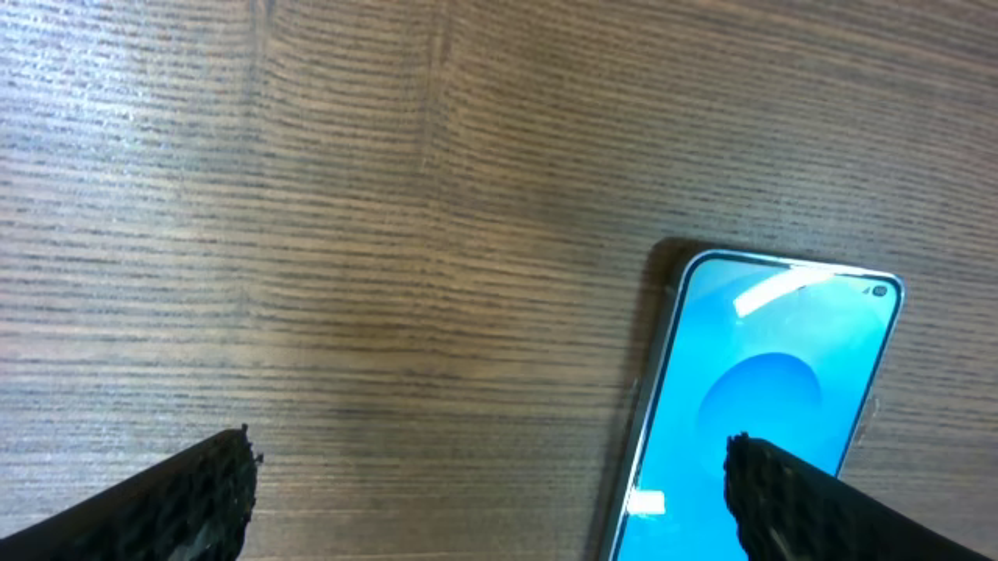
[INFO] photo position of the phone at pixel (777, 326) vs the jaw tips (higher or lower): higher
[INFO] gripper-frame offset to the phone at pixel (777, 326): 7.6 cm to the right, 0.1 cm up and 4.8 cm forward
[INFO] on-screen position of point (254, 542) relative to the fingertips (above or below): below
